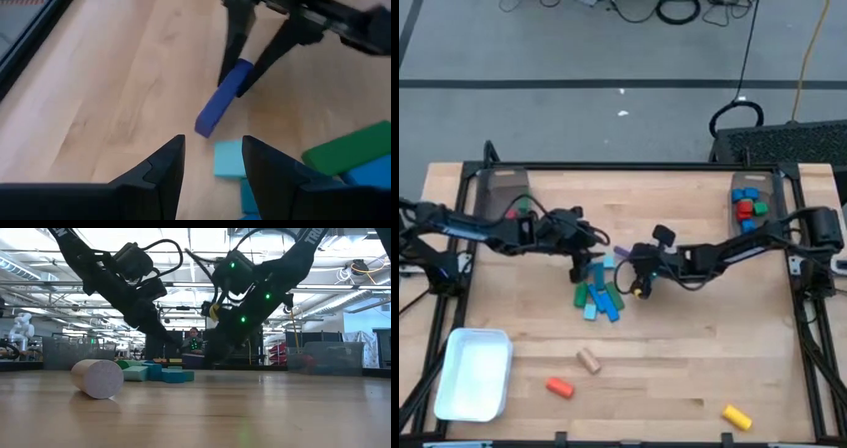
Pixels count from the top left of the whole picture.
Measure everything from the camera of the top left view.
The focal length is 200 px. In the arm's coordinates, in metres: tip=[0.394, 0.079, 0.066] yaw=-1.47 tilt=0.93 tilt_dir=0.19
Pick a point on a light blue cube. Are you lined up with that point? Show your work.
Light blue cube: pixel (229, 166)
Spot straight below the gripper: (218, 173)
Gap right in the image: about 0.009 m
Gap up in the image: about 0.005 m
Image right, in the arm's axes = (cos(yaw), sin(yaw)) = (cos(-1.47), sin(-1.47)) = (0.101, -0.995)
Image up, in the arm's axes = (-sin(yaw), cos(yaw)) = (0.995, 0.101)
Move = gap right * image right + gap up * image up = 0.009 * (0.101, -0.995) + 0.005 * (0.995, 0.101) = (0.006, -0.008) m
Target = tip + move = (0.394, 0.079) + (0.006, -0.008) = (0.400, 0.071) m
Length of the move = sqrt(0.006^2 + (-0.008)^2) = 0.010 m
Lined up (within 0.02 m)? 0.010 < 0.02, so yes
